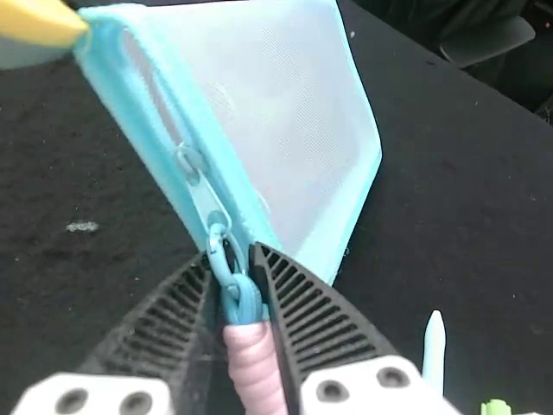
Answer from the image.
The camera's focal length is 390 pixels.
<question>What's the range from the camera to pixel 280,316 (cm)? Round it.</question>
<answer>Relative to the camera, pixel 280,316 sits at a depth of 9 cm.</answer>
<question>Tell me how far into the scene pixel 495,99 sits, measured from the camera. Report lengths in cm. Round it.</question>
<answer>From where the picture was taken, pixel 495,99 is about 37 cm away.</answer>
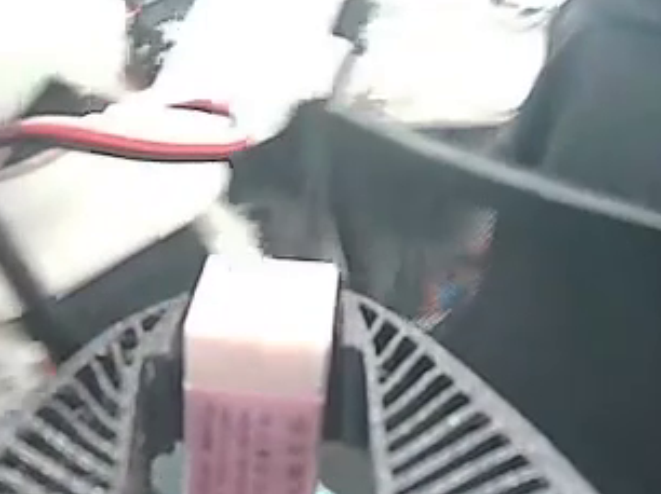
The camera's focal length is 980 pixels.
<question>What's the range from the camera to pixel 212,445 (cm)? Round it.</question>
<answer>Relative to the camera, pixel 212,445 sits at a depth of 13 cm.</answer>
<question>Tell me how far into the scene pixel 621,447 sits, measured from the camera. Report lengths in cm. Round it.</question>
<answer>From where the picture was taken, pixel 621,447 is about 74 cm away.</answer>
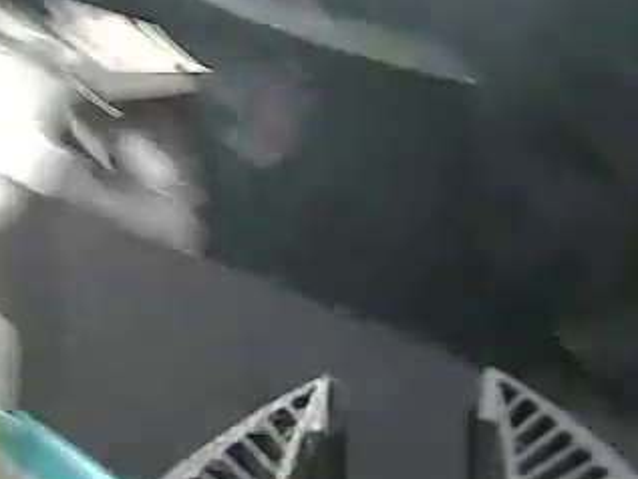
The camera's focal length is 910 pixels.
<question>What's the range from the camera to pixel 419,139 (cm)? Round it.</question>
<answer>Relative to the camera, pixel 419,139 sits at a depth of 65 cm.</answer>
<question>Tell me how far into the scene pixel 383,65 sits, measured from the camera. Report lengths in cm. Round it.</question>
<answer>From where the picture was taken, pixel 383,65 is about 65 cm away.</answer>
